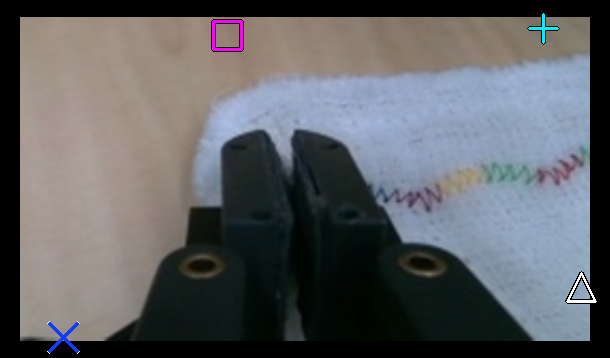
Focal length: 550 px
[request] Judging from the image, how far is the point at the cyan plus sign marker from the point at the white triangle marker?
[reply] About 0.067 meters
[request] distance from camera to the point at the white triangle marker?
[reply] About 0.105 meters
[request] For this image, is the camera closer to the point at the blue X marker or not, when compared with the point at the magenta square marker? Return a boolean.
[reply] True
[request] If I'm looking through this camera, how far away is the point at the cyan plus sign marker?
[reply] About 0.141 meters
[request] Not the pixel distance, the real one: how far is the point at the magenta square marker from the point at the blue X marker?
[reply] About 0.078 meters
